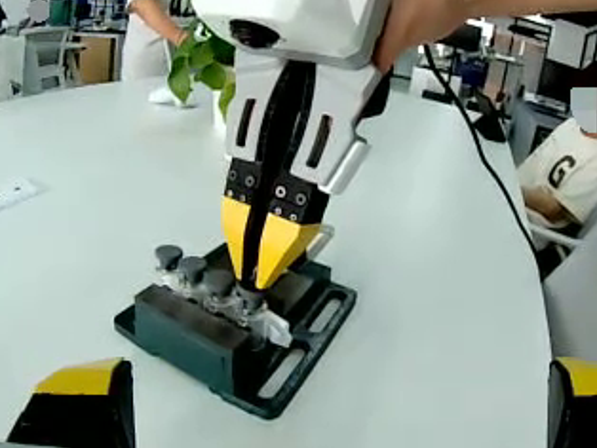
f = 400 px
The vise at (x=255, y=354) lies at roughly 23.3 cm from the camera.
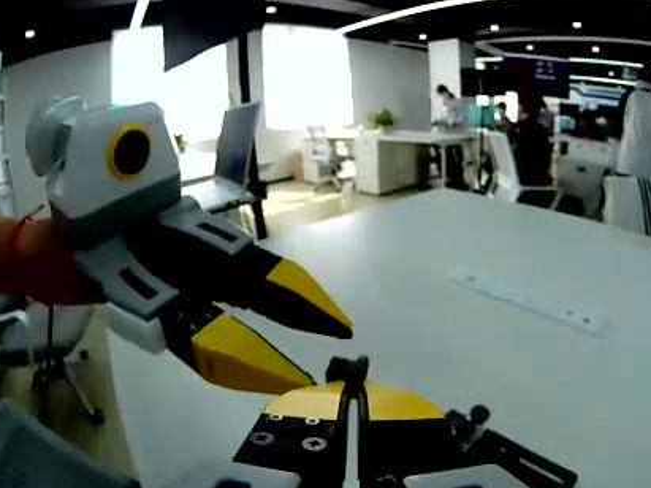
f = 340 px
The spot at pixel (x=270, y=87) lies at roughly 453.0 cm from the camera.
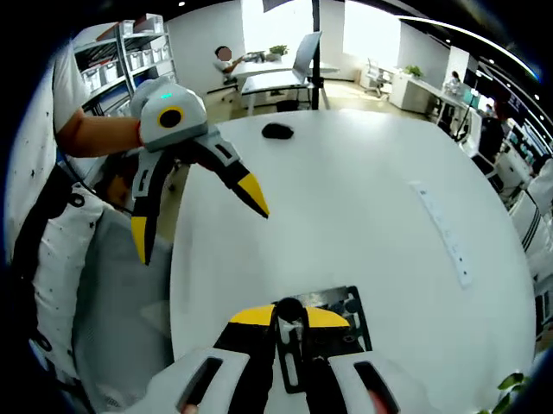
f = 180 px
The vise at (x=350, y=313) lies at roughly 19.1 cm from the camera.
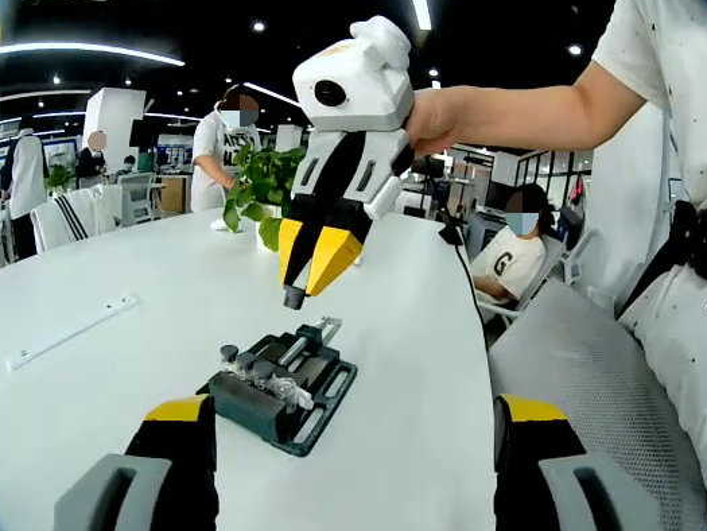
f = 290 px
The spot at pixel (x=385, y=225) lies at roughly 137.5 cm from the camera.
